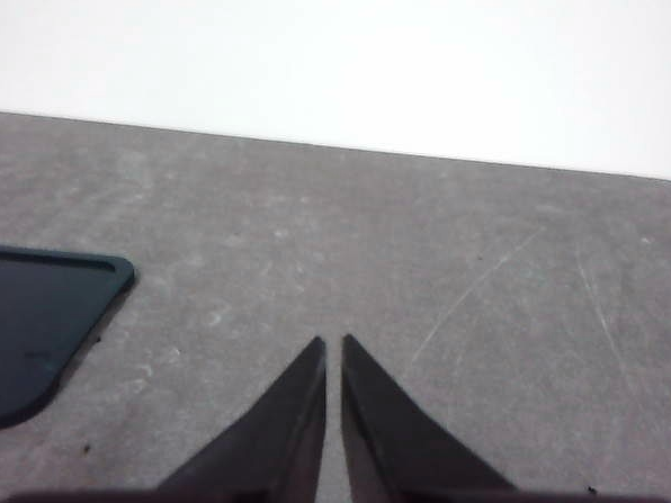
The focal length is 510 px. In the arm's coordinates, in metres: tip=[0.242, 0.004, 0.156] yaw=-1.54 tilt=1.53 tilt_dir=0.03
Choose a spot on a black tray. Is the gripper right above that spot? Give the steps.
Black tray: at (18, 328)
Going straight down, the gripper lands: below the image
Gap right in the image: about -0.192 m
Gap up in the image: about 0.172 m
Image right, in the arm's axes = (cos(yaw), sin(yaw)) = (cos(-1.54), sin(-1.54)) = (0.031, -1.000)
Image up, in the arm's axes = (-sin(yaw), cos(yaw)) = (1.000, 0.031)
Move = gap right * image right + gap up * image up = -0.192 * (0.031, -1.000) + 0.172 * (1.000, 0.031) = (0.166, 0.197) m
New position = tip + move = (0.242, 0.004) + (0.166, 0.197) = (0.408, 0.201) m
Distance to move = sqrt(0.166^2 + 0.197^2) = 0.258 m
Lined up (within 0.02 m)? 0.258 >= 0.02, so no
